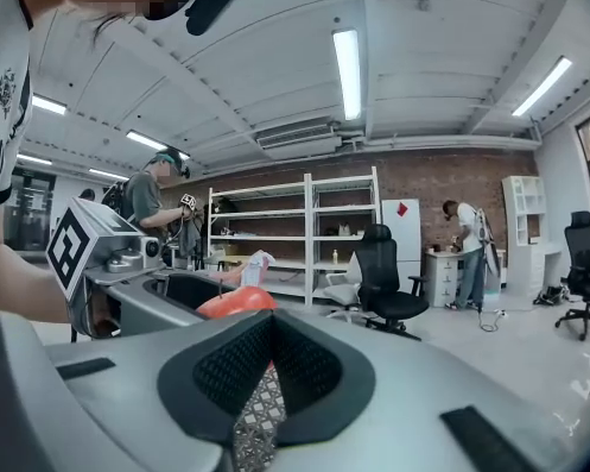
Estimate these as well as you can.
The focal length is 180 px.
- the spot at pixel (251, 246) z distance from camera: 10.7 feet
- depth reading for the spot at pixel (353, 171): 9.3 feet
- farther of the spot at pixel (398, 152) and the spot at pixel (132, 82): The spot at pixel (398, 152)
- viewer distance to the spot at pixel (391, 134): 8.8 feet
